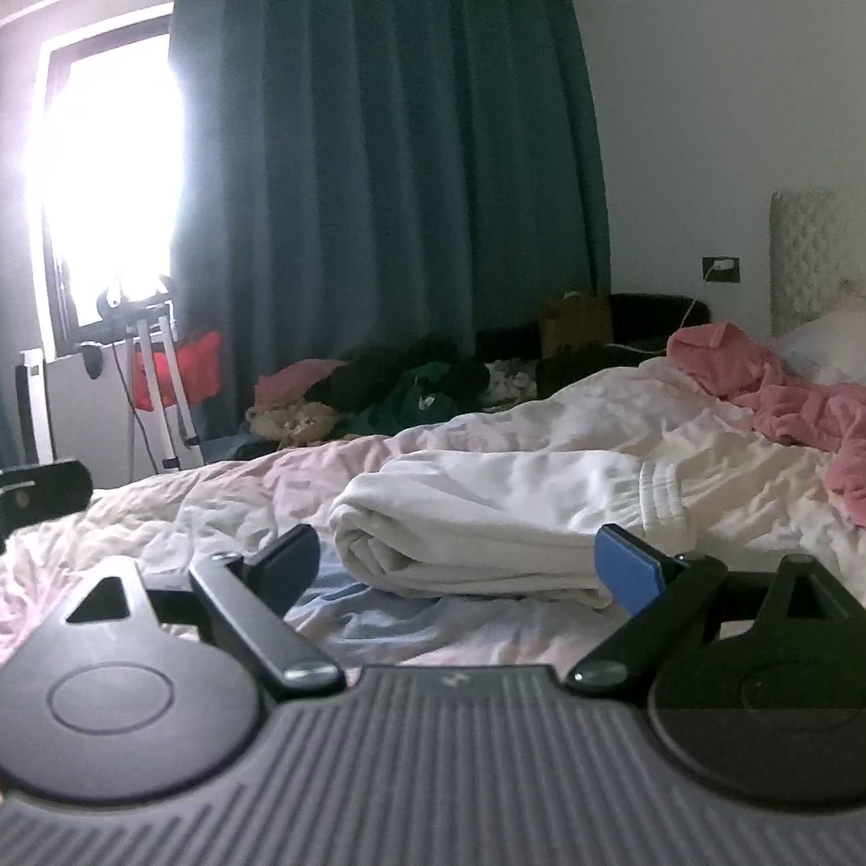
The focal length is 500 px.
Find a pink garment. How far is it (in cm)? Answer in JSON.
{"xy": [284, 386], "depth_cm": 159.8}
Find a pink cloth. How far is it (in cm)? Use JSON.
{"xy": [725, 368], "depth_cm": 84.8}
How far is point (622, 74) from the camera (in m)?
1.647
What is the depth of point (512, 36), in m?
1.734
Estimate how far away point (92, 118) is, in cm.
136.5
